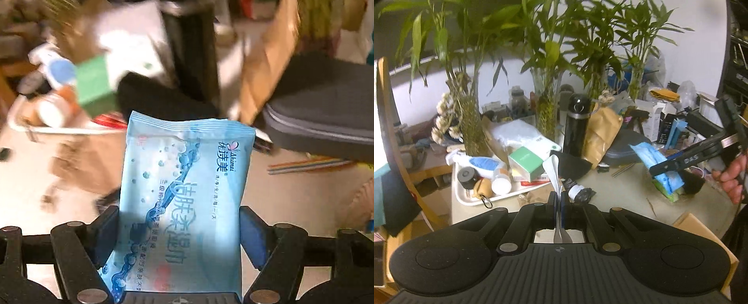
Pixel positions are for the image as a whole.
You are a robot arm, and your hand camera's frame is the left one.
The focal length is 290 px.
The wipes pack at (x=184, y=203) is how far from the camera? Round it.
12cm.

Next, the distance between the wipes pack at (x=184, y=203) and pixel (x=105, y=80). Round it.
33cm.

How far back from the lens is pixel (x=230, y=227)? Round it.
12cm.

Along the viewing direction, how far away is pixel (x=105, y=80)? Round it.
41cm.

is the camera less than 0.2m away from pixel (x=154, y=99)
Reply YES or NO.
NO.

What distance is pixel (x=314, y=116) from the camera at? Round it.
32cm.

